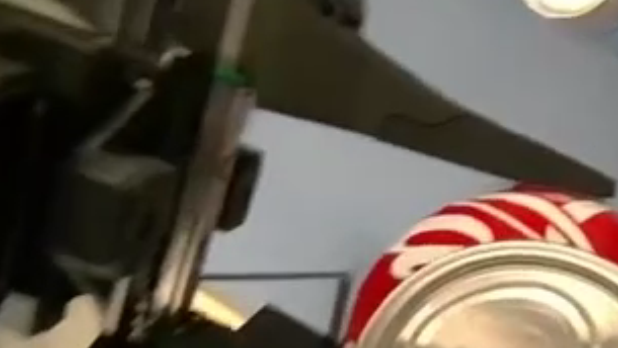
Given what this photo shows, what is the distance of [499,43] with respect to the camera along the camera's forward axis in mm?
489

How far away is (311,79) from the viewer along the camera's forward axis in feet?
0.513

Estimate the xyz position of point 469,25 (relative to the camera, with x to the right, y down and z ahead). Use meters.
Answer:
(0.127, -0.117, 0.516)

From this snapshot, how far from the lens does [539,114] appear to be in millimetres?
454

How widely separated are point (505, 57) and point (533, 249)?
0.420m

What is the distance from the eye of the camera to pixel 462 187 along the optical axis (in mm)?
457

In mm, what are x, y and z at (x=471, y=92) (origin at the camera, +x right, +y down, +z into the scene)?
(126, -63, 504)

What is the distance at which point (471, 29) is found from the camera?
0.513 meters

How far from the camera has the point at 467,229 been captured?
0.101m

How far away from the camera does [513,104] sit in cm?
47.3

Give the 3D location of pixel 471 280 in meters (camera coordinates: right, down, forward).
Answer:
(0.024, 0.016, 0.094)

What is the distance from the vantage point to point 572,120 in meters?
0.432

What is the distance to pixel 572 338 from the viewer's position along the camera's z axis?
0.290 feet
